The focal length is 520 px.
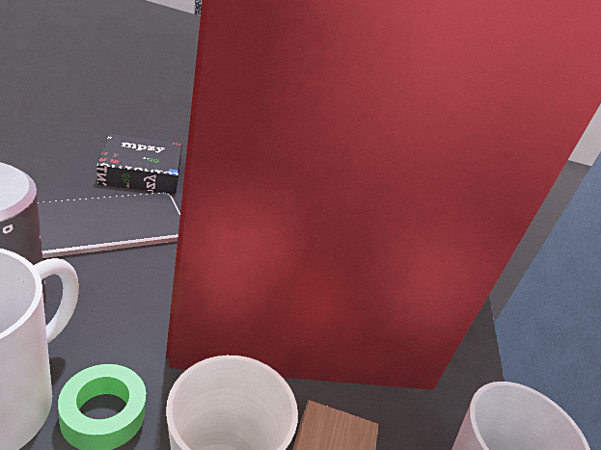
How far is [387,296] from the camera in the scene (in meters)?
0.355

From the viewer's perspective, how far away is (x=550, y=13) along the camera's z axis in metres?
0.248

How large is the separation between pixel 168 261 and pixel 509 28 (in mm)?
344

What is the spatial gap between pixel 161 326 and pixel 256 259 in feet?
0.439

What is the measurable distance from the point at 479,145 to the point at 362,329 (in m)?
0.157

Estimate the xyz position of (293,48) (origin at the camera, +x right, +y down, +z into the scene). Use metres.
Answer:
(-0.003, -0.086, 0.251)

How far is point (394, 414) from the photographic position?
0.394m

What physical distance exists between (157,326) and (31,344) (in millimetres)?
135

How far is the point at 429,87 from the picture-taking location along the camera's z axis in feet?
0.875

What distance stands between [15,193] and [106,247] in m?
0.138

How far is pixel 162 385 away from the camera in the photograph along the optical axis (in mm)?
372

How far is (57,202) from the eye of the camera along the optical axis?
498 mm

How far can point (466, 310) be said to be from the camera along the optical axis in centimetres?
36.9

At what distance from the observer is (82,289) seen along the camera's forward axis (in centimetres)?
42.8

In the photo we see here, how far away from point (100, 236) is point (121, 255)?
26mm

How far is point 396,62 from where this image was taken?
258 mm

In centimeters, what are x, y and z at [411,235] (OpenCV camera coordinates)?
(7.0, 0.7, 32.5)

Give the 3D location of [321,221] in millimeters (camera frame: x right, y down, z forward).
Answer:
(13, -2, 313)
